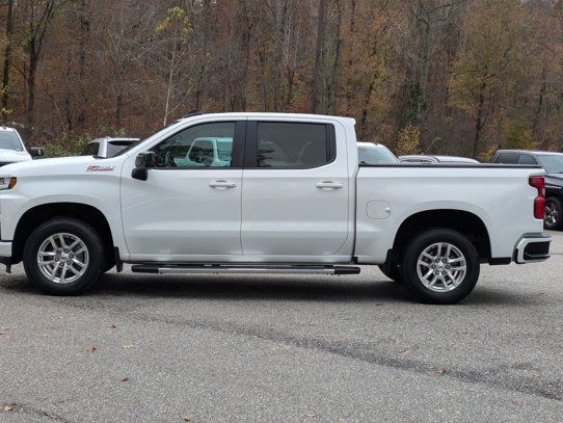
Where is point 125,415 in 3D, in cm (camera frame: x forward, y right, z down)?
(499, -94, 123)

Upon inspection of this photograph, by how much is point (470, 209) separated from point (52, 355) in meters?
4.71

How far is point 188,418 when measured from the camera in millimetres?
4959

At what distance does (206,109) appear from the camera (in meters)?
53.9

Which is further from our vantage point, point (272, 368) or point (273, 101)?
point (273, 101)

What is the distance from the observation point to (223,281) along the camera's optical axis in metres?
10.4

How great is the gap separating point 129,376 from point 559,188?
16391 mm

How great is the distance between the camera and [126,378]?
5751mm

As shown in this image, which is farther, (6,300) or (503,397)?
(6,300)

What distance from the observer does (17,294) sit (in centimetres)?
887

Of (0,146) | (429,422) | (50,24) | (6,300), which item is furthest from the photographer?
(50,24)

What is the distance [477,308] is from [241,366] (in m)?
3.70

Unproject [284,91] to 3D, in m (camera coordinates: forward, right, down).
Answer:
(57.13, 0.18, -8.23)

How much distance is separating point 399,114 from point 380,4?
8520 millimetres

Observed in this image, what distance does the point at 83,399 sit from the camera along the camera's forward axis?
5.26 meters

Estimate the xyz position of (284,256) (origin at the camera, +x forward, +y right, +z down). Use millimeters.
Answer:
(8874, 28, 478)

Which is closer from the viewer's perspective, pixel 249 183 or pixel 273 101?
pixel 249 183

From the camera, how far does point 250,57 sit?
5847cm

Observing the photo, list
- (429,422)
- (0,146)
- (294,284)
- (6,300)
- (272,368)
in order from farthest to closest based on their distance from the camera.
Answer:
1. (0,146)
2. (294,284)
3. (6,300)
4. (272,368)
5. (429,422)

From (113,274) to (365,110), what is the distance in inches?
1937

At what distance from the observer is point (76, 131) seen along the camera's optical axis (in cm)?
4920

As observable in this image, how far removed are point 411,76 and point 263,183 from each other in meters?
53.5

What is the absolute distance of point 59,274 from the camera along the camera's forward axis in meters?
8.83
